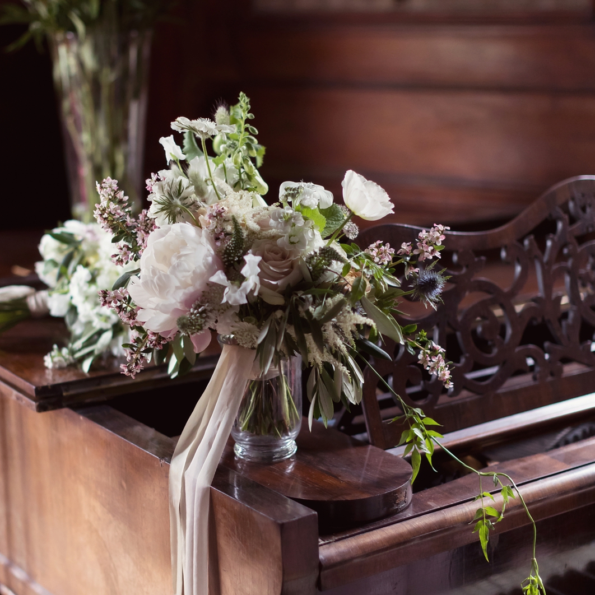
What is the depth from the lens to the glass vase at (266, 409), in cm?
156.4
